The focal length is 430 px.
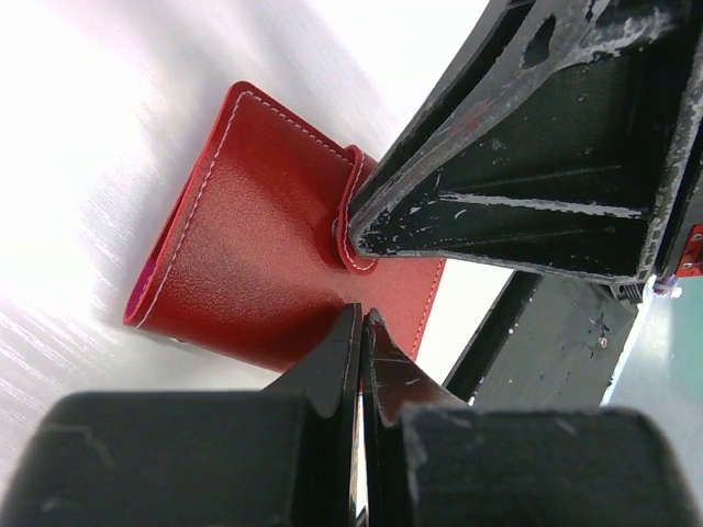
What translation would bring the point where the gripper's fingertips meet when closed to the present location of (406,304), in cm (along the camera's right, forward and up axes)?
(1.8, 1.4, 0.4)

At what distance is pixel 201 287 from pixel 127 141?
46mm

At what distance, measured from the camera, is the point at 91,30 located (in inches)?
4.41

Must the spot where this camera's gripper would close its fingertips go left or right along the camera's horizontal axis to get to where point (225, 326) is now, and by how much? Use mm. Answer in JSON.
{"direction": "left", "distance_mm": 39}

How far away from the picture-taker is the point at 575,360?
27.0 cm

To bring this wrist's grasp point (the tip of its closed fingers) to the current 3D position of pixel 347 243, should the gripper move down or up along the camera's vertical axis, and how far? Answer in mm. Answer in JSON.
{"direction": "up", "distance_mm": 26}

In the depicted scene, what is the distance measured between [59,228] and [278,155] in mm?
61

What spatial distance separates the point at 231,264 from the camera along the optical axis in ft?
0.41

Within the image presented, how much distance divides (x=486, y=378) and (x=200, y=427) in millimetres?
210

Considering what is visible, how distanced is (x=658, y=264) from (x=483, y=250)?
0.139 feet

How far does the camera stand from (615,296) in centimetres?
29.4

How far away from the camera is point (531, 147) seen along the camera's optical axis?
0.10 metres

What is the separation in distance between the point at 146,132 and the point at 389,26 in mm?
106

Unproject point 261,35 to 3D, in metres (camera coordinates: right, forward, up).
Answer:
(-0.031, 0.140, 0.075)

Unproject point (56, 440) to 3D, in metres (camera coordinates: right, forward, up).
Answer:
(-0.023, 0.032, -0.013)

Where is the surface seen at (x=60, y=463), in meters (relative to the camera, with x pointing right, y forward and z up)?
(-0.021, 0.031, -0.014)

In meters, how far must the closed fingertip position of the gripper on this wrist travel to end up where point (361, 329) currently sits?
0.03

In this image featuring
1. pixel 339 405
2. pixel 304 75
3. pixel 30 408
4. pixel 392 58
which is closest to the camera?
pixel 339 405

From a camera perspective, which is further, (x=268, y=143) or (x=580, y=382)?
(x=580, y=382)

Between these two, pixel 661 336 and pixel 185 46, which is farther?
pixel 661 336

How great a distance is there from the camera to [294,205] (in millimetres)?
133

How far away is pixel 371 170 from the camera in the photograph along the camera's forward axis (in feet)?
0.48

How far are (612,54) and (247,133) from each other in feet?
0.30

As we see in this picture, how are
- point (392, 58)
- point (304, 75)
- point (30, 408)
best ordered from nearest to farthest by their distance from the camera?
point (30, 408) → point (304, 75) → point (392, 58)

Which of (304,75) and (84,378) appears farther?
(304,75)

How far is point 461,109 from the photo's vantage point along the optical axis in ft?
0.32

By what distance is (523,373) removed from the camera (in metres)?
0.24
